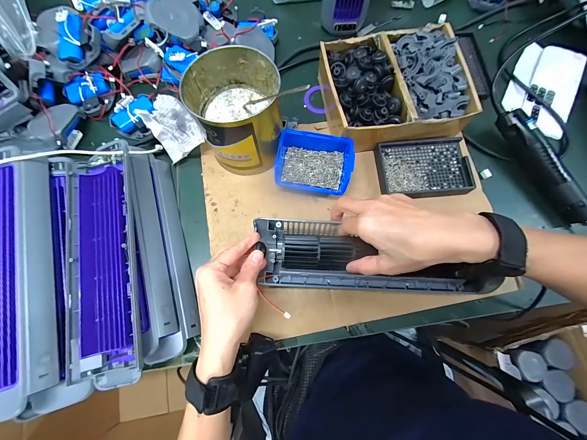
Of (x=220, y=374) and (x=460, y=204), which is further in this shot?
(x=460, y=204)

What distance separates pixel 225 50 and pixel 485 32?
50.3cm

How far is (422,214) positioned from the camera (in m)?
0.24

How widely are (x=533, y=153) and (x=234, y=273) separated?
475mm

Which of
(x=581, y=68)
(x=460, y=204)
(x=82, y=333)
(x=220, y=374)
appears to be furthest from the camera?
(x=581, y=68)

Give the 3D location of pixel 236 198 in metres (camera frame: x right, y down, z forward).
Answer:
(-0.088, -0.033, 0.390)

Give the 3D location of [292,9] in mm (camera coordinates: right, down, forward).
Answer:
(-1, -432, 512)

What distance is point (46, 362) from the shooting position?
0.855 ft

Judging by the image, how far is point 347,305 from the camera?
352 millimetres

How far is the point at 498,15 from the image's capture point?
0.50 metres

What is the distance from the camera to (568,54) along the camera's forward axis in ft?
1.54

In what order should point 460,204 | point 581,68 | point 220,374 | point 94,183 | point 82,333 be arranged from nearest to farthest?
1. point 220,374
2. point 82,333
3. point 94,183
4. point 460,204
5. point 581,68

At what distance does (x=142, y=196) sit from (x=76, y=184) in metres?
0.08

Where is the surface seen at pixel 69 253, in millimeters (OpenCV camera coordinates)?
(-270, 41, 299)

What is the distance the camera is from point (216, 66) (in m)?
0.34

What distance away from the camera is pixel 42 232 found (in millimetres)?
295

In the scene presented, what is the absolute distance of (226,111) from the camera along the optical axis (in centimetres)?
37.5

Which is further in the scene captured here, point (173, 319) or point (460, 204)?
point (460, 204)

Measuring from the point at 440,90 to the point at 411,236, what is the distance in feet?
0.87

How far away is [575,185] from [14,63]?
881 millimetres

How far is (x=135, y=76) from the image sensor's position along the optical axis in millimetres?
442

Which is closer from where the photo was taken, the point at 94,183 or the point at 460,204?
the point at 94,183

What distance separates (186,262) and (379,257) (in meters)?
0.27
